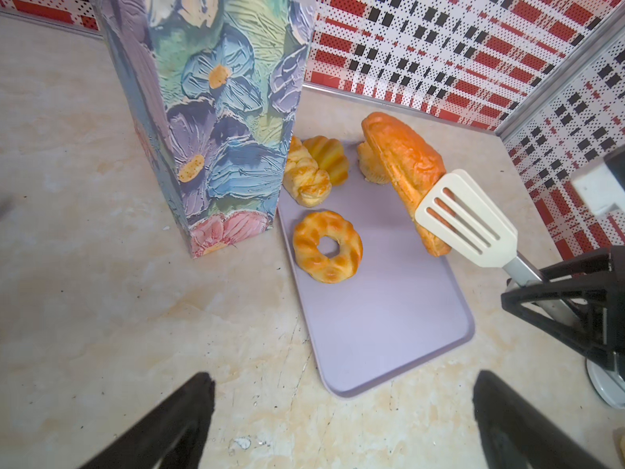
fingertip plane to the floral paper bag at pixel <213, 103> = 14.9 centimeters
hand-cam up/down offset from the tool axis to the floral paper bag at pixel <213, 103> = up: 8.0 centimeters
fingertip-to-braided roll at pixel <308, 177> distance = 33.7 centimeters
the floral paper bag at pixel <213, 103> lateral displacement relative to the gripper = left: 9.0 centimeters
